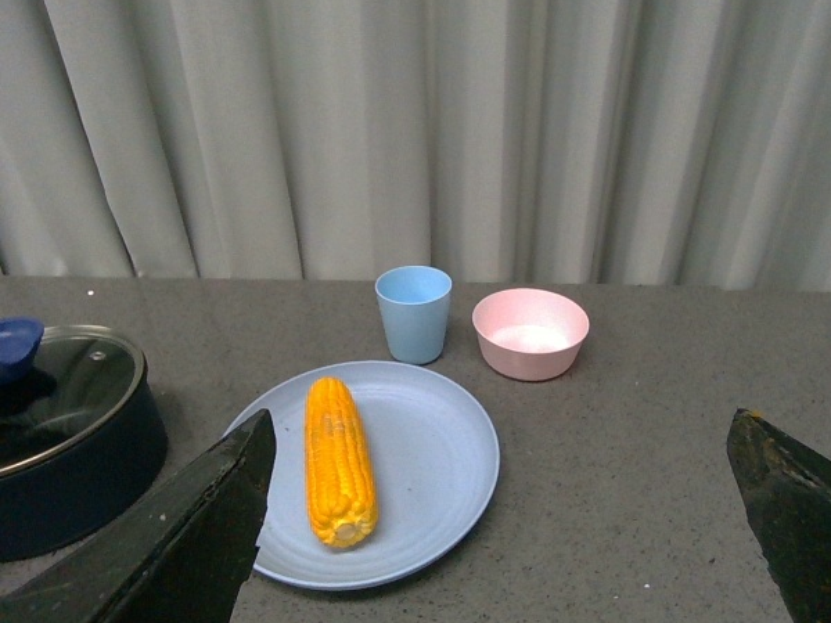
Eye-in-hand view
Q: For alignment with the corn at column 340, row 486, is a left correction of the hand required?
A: Yes.
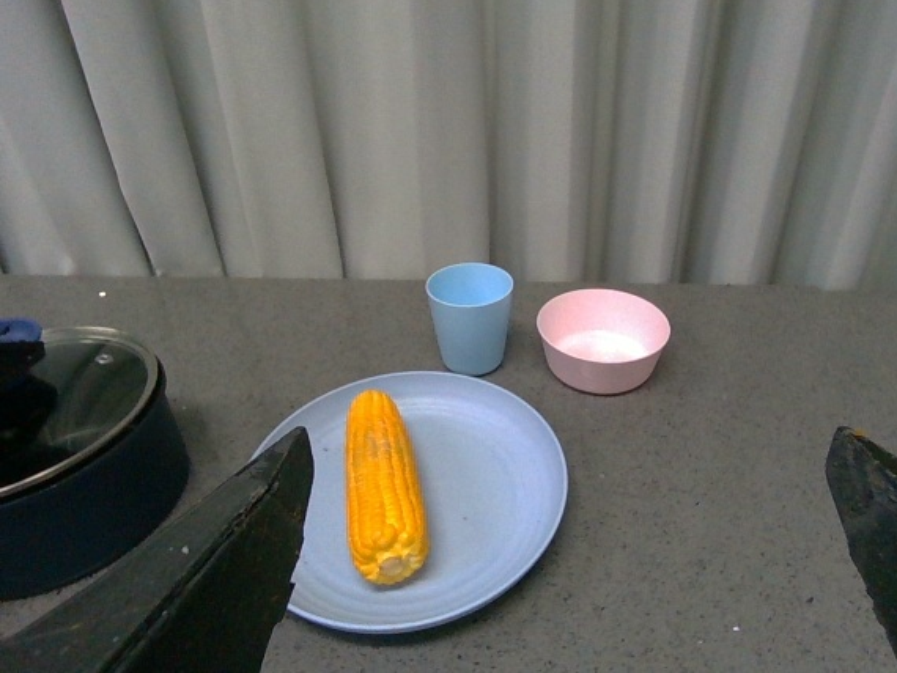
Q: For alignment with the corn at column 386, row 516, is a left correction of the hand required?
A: Yes.
